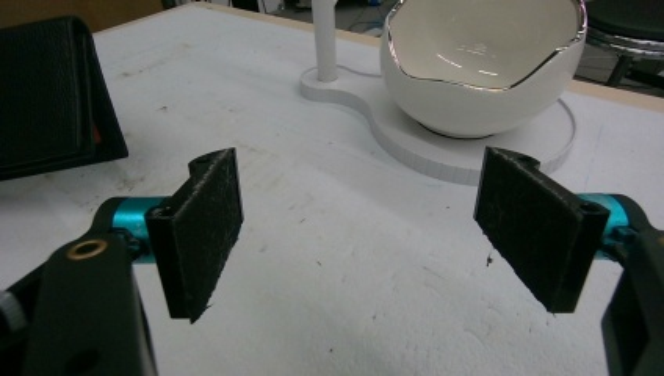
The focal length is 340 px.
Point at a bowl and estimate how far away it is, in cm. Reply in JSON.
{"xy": [484, 63], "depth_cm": 28.5}
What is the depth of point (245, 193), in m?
0.25
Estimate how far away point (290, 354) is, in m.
0.17
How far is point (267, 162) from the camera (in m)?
0.28
